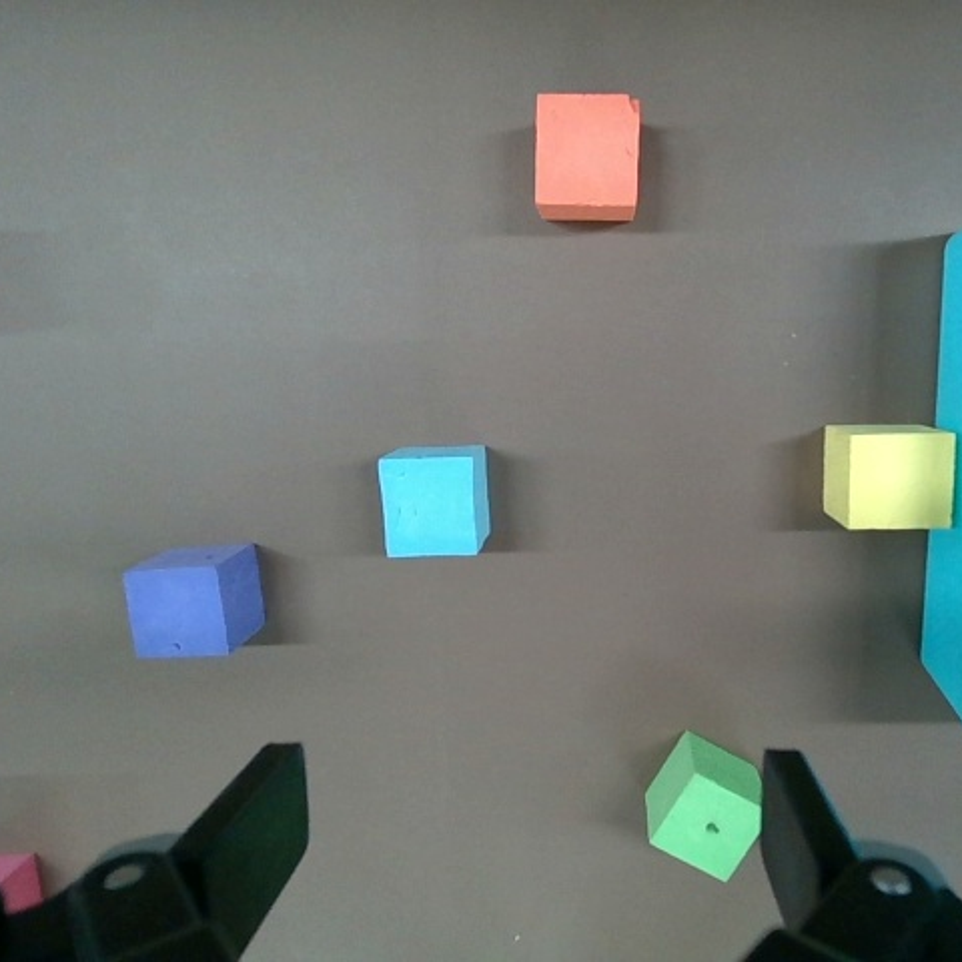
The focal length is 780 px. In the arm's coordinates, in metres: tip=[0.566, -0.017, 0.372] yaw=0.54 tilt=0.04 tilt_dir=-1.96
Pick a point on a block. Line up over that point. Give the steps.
Block: pixel (704, 792)
Going straight down, the gripper lands at: (587, 494)
Offset right in the picture: about 0.076 m
Offset up in the picture: about -0.190 m
Picture right, in the arm's axes = (cos(yaw), sin(yaw)) = (cos(0.54), sin(0.54)) = (0.858, 0.514)
Picture up, in the arm's axes = (-sin(yaw), cos(yaw)) = (-0.514, 0.858)
Move = offset right * picture right + offset up * picture up = 0.076 * (0.858, 0.514) + (-0.190) * (-0.514, 0.858) = (0.163, -0.124) m
Goal = tip + move = (0.566, -0.017) + (0.163, -0.124) = (0.729, -0.141) m
Length of the move = sqrt(0.163^2 + (-0.124)^2) = 0.205 m
Lined up before moving (within 0.02 m)? 0.205 >= 0.02, so no
